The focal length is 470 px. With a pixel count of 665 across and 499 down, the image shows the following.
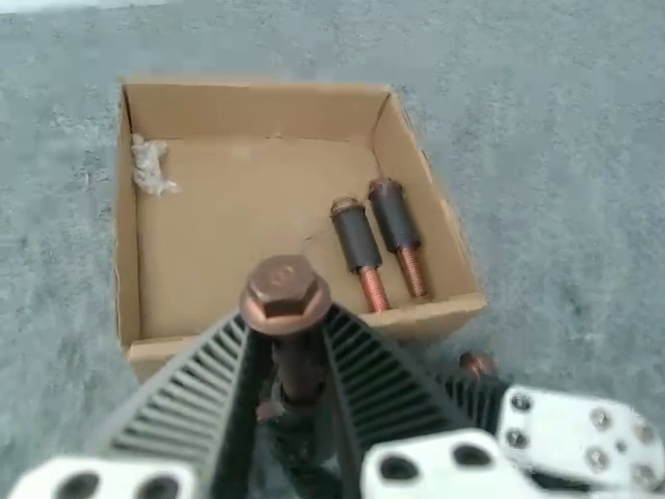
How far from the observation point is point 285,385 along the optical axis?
128mm

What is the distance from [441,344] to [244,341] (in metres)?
0.16

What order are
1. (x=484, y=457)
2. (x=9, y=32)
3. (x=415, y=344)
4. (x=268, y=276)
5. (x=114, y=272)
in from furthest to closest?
1. (x=9, y=32)
2. (x=415, y=344)
3. (x=114, y=272)
4. (x=268, y=276)
5. (x=484, y=457)

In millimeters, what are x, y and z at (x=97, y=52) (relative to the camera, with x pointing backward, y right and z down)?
(-329, -163, -138)

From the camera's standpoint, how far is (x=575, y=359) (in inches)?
9.60

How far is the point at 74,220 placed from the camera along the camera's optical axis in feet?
0.79

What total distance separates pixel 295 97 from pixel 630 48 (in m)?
0.36

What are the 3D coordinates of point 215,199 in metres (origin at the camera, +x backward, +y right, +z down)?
(-0.263, -0.065, -0.028)

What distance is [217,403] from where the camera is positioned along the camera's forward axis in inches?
3.35

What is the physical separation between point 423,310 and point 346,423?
0.13 metres

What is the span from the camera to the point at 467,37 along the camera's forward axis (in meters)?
0.41

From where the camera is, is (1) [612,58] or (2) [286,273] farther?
(1) [612,58]

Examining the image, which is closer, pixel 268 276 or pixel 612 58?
pixel 268 276

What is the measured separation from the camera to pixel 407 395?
0.277 feet

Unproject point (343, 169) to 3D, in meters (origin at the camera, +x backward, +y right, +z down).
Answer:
(-0.293, 0.008, -0.050)

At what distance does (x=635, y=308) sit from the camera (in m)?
0.27

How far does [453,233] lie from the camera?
0.772 ft

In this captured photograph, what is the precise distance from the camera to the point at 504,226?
0.948 ft

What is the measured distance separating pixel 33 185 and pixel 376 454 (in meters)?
0.25

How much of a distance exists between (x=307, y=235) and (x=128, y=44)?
0.682 feet

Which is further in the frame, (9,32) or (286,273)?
(9,32)

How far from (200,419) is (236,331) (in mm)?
25

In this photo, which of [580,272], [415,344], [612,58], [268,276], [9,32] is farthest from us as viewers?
[612,58]
